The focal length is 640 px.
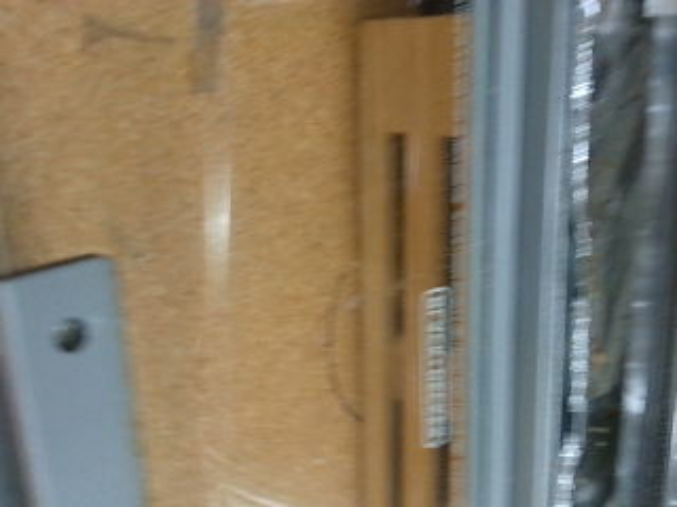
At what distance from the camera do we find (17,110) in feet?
0.562

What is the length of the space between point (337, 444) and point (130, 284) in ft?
0.447

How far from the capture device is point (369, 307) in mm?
286

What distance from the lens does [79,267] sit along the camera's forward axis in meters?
0.124

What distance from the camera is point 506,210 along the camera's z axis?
0.233 m

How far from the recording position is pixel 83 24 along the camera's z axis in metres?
0.180

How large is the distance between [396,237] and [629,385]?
0.552 feet

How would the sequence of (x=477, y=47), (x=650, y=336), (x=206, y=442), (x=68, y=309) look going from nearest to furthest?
(x=68, y=309)
(x=477, y=47)
(x=206, y=442)
(x=650, y=336)

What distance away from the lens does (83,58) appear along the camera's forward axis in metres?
0.181

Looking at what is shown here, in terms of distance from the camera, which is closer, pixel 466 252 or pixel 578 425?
pixel 466 252

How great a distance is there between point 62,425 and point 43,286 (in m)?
0.028

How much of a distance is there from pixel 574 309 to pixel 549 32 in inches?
3.96

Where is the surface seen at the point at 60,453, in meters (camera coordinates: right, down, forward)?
(-0.056, 0.039, 0.127)

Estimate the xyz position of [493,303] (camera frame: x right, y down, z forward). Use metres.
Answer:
(0.054, 0.019, 0.240)

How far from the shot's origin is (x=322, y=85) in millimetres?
252

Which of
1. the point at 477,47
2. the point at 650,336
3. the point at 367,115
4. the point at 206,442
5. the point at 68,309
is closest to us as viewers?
the point at 68,309

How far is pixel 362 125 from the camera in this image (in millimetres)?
268

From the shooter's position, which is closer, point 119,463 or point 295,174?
point 119,463

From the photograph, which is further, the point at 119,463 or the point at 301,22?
the point at 301,22

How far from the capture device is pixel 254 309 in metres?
0.244

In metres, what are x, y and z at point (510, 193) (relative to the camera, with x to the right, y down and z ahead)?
(0.058, -0.021, 0.233)

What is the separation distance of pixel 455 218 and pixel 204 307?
0.093 metres

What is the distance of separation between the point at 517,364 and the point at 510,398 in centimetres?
1.4
